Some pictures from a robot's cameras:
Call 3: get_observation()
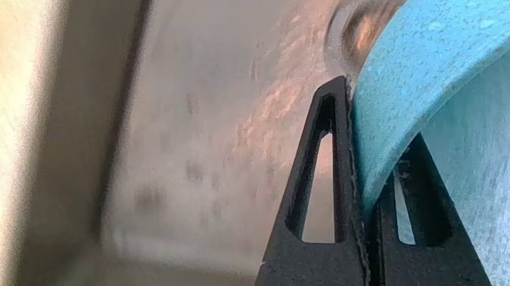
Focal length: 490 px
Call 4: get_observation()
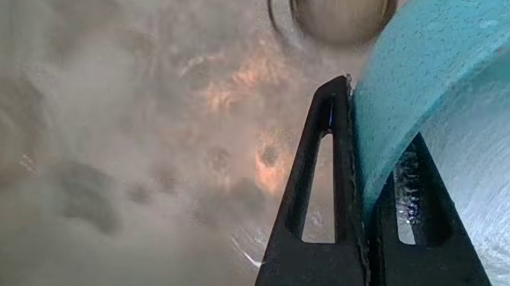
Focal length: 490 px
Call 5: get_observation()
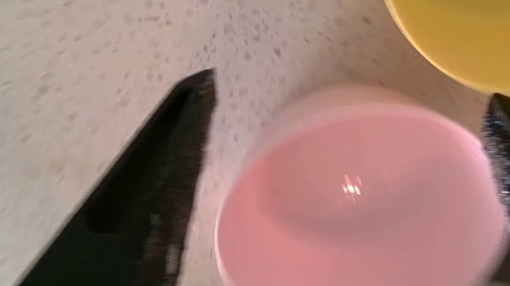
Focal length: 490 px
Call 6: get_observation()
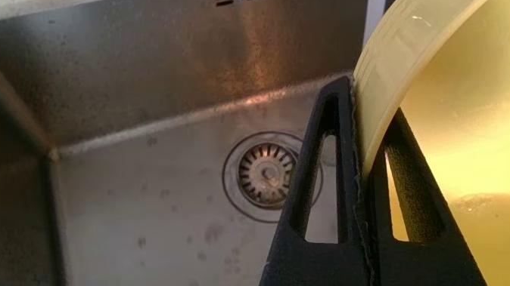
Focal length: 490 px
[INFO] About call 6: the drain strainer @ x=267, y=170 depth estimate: 56.1 centimeters
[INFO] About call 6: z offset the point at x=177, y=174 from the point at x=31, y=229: 9.3 centimeters
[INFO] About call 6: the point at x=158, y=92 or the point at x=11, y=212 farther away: the point at x=158, y=92
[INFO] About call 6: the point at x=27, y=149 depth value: 51.3 centimeters
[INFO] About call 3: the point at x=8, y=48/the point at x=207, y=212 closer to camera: the point at x=8, y=48
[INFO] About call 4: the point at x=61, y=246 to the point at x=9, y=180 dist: 5.7 centimeters
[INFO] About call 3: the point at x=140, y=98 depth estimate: 48.3 centimeters
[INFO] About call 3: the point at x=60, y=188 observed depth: 35.1 centimeters
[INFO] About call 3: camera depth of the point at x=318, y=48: 48.6 centimeters
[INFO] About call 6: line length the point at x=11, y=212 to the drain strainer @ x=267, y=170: 25.3 centimeters
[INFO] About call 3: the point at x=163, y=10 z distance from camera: 46.5 centimeters
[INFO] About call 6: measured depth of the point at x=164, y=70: 51.3 centimeters
